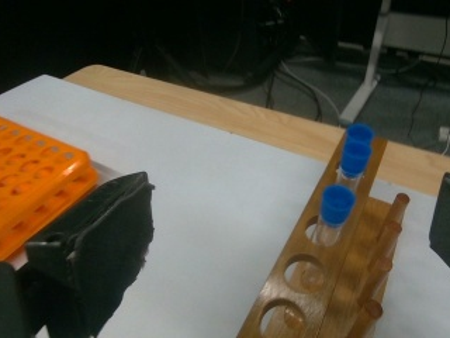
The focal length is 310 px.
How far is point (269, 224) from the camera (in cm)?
29.4
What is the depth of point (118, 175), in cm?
35.0
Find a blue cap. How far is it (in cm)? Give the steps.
Pixel: (338, 203)
Endpoints: (326, 222), (344, 187)
Size in the image = √((344 - 326)² + (222 - 187)²) = 39 px
Physical size ≈ 2.0 cm
Distance = focal length × physical size / size in the image = 310 × 2.0 / 39 = 15.9 cm
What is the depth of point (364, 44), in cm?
195.2
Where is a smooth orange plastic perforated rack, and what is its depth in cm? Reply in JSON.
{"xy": [28, 173], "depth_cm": 28.6}
